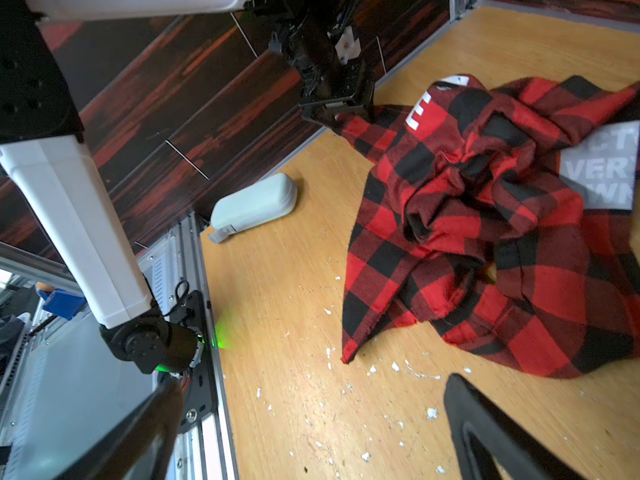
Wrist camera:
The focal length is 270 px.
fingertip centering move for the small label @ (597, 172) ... right: 26.8 cm / up: 2.6 cm
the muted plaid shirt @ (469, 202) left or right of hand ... right
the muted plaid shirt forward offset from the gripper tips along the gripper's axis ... 19.0 cm
